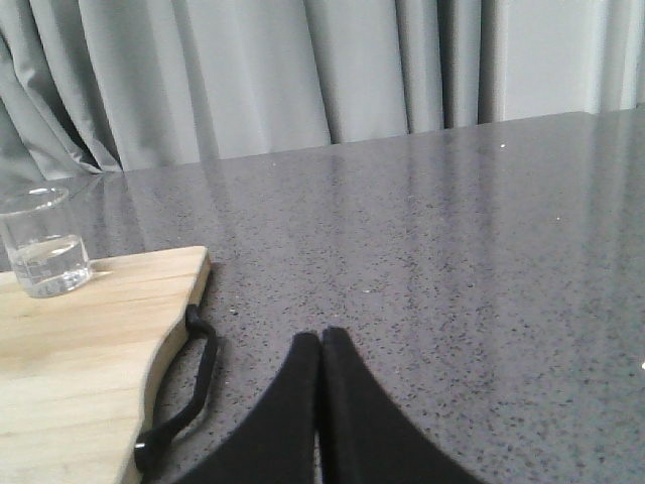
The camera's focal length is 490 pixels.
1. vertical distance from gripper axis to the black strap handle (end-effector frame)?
Around 8.0 centimeters down, I think.
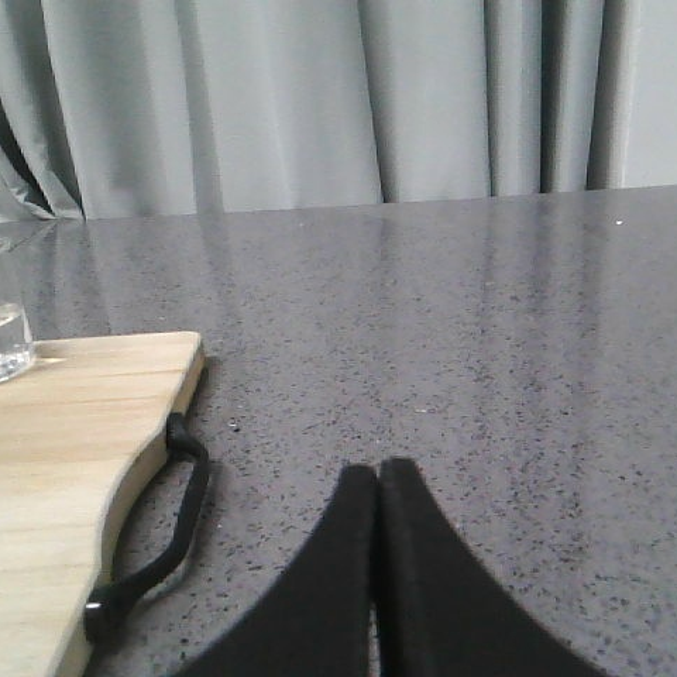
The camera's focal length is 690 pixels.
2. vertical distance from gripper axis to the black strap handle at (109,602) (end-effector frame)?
Around 7.4 centimeters down, I think.
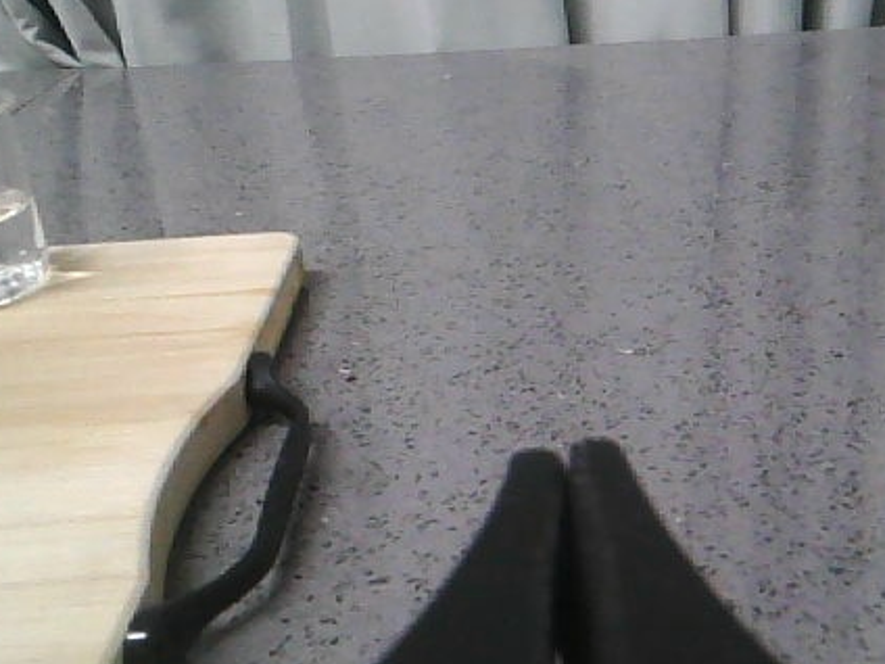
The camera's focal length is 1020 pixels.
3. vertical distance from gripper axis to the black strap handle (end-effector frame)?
Around 6.9 centimeters down, I think.
